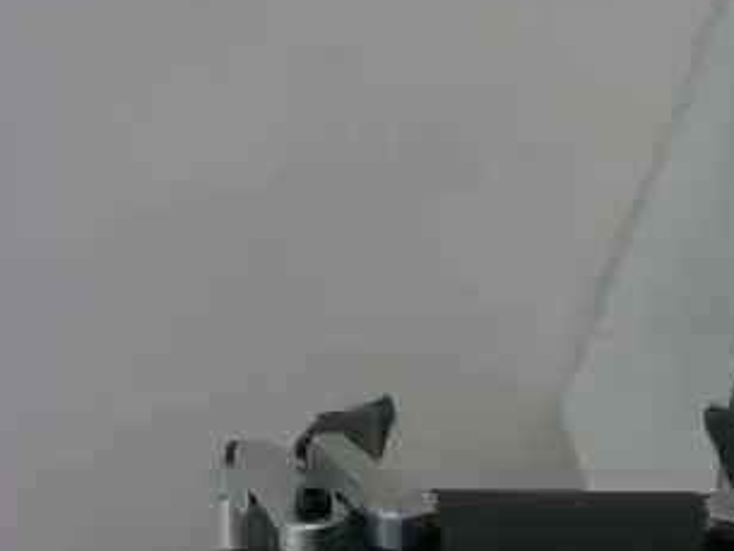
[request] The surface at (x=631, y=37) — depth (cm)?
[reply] 65.0 centimeters
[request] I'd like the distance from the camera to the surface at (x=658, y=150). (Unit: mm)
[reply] 682 millimeters
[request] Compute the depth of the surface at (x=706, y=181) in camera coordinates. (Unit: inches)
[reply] 22.7 inches
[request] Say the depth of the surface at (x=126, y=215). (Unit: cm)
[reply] 73.6 centimeters
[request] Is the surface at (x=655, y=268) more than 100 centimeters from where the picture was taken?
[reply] No
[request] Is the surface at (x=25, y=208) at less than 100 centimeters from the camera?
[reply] Yes
